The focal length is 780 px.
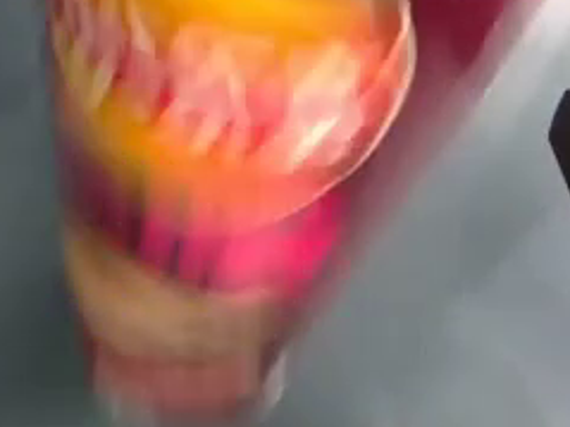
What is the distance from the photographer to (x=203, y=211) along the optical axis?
0.337ft

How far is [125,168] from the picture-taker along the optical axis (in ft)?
0.325

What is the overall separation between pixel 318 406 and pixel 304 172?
0.146 meters

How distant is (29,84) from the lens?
264mm

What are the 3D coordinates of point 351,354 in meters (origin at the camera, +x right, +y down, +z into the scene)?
(0.020, 0.042, 0.239)

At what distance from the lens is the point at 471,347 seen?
247 millimetres

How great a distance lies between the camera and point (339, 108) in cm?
8.7

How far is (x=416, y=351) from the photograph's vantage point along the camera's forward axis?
0.243 m

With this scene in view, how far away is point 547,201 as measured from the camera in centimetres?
27.8

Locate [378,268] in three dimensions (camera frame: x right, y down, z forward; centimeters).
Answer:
(2.9, 1.7, 25.4)

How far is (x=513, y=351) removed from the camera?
248mm

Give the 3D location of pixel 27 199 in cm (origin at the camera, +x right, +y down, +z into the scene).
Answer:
(-8.4, -0.4, 24.6)

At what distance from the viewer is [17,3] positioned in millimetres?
252
